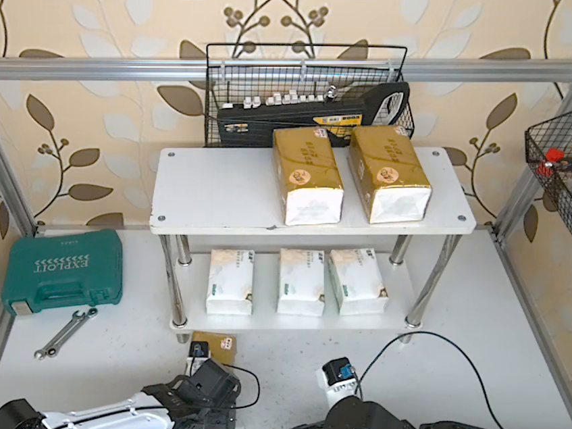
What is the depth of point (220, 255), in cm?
102.1
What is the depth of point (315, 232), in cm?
75.6
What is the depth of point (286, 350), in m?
1.013
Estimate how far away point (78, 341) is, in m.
1.035
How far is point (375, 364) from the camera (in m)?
0.655
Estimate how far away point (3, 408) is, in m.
0.481
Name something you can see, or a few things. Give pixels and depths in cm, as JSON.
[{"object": "silver combination wrench", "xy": [49, 350], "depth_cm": 101.1}, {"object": "green tool case", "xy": [82, 269], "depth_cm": 108.8}]
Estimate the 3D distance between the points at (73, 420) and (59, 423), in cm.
2.2
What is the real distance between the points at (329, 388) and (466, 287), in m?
0.608
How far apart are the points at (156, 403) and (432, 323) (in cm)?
66.8
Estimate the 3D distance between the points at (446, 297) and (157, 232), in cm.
67.8
